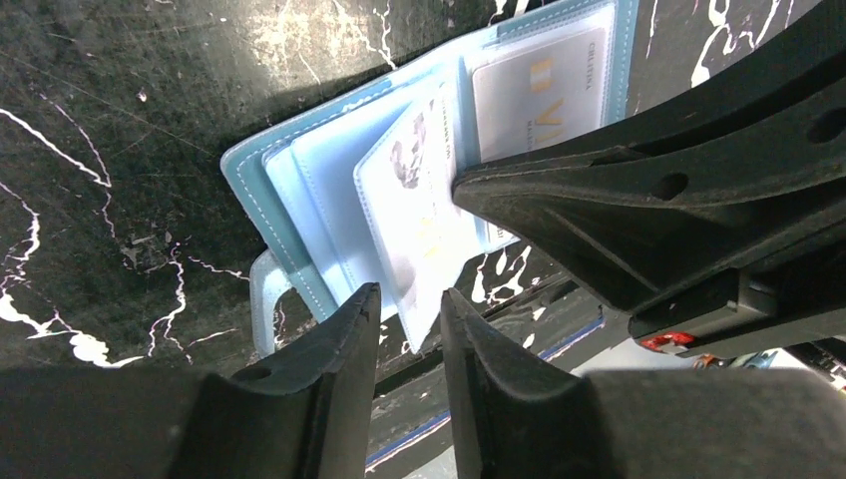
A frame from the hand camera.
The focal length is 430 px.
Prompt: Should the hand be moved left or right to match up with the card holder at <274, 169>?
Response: left

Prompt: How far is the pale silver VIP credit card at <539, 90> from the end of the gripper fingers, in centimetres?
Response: 9.4 cm

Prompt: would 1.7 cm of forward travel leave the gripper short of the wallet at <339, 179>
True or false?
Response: true

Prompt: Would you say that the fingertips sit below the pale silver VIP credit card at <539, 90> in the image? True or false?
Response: true

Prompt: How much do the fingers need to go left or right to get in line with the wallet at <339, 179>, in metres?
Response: left by 0.023 m

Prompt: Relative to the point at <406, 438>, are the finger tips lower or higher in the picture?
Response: higher

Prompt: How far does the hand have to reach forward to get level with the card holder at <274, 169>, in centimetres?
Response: 2.1 cm

